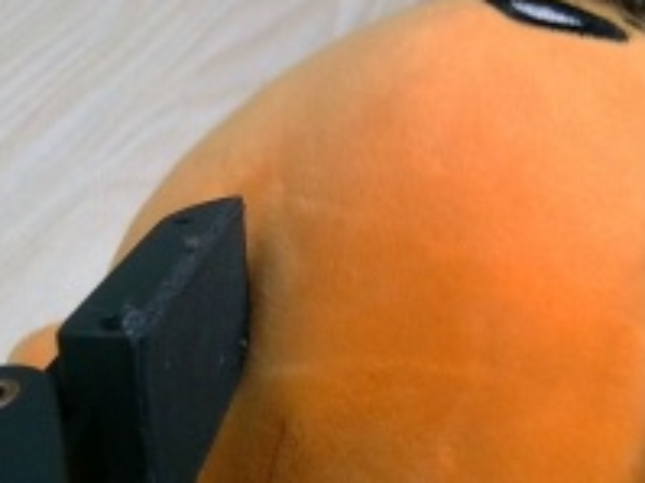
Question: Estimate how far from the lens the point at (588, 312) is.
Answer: 0.083m

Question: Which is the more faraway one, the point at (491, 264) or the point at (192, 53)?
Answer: The point at (192, 53)

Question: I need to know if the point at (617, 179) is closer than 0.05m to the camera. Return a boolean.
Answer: False

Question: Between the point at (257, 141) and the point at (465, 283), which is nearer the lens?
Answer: The point at (465, 283)

